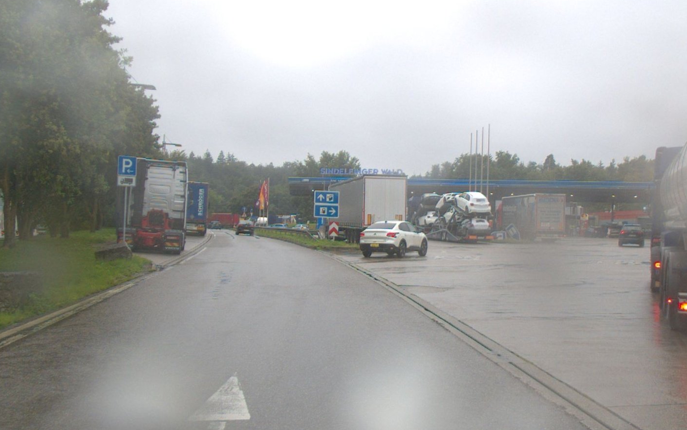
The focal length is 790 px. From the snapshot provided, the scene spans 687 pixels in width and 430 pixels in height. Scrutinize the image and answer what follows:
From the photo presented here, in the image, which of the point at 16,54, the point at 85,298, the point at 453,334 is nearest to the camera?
the point at 453,334

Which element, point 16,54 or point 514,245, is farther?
point 514,245

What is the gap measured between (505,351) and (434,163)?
36033mm

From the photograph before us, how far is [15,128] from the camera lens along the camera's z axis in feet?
60.0

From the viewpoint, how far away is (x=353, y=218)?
44930mm

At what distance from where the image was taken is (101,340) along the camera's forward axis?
10.3 metres

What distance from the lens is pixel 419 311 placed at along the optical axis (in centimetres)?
1390

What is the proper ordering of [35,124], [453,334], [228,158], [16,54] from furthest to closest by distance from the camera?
[228,158] → [35,124] → [16,54] → [453,334]

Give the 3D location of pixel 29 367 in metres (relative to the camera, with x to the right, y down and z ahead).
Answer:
(-3.25, 1.51, 8.39)

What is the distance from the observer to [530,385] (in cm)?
757

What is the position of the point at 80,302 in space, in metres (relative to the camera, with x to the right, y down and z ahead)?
(-4.78, 1.52, 14.69)

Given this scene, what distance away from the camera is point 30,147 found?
19.8 m

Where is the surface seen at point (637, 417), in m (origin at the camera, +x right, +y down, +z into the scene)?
(2.37, 1.55, 6.24)

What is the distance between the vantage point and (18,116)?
19.0 metres

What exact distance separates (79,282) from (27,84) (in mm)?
4475

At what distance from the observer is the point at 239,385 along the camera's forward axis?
24.5 ft

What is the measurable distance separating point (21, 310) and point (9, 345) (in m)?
2.73

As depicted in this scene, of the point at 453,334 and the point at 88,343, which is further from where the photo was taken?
the point at 453,334

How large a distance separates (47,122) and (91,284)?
4.41 meters

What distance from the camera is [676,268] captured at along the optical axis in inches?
392

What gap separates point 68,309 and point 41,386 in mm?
6512

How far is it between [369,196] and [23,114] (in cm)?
2730

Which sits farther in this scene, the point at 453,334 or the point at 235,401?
the point at 453,334
